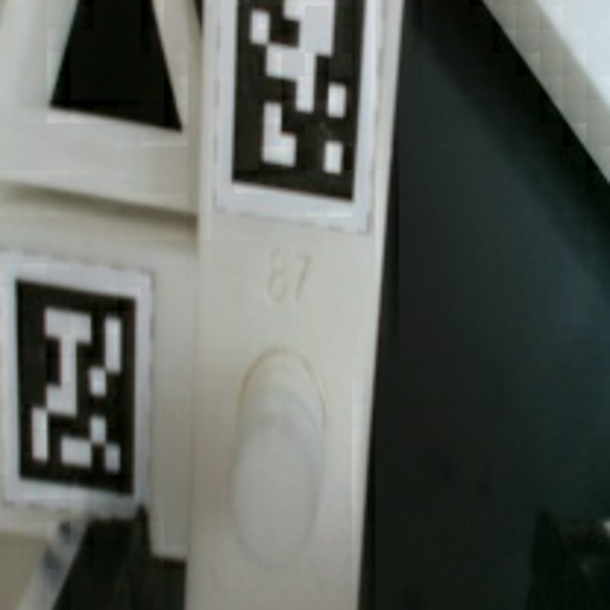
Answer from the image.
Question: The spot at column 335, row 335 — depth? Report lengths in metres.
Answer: Roughly 0.077 m.

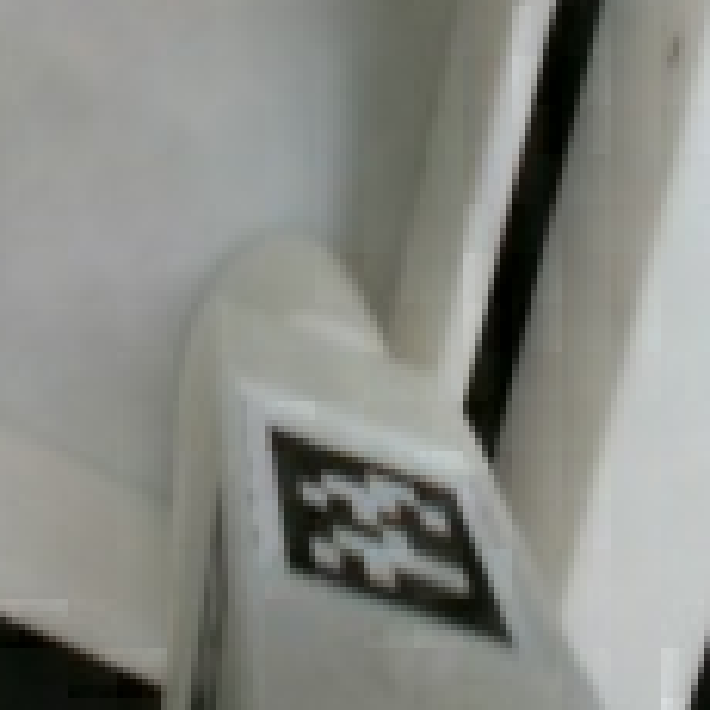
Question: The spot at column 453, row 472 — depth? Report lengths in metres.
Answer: Roughly 0.104 m.

